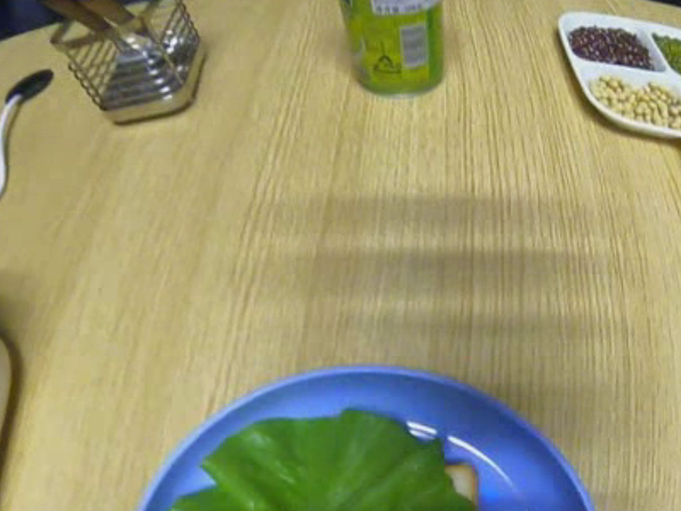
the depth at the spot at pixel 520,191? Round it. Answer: Around 32 cm.
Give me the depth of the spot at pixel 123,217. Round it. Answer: Around 36 cm.
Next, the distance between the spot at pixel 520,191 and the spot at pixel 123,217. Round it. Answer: Around 25 cm.
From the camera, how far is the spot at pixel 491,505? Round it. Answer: Around 21 cm.
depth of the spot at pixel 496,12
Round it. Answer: Around 44 cm.
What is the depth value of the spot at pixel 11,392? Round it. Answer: Around 29 cm.
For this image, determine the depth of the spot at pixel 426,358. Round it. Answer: Around 27 cm.
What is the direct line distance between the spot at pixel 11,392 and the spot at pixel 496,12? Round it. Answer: Around 50 cm.
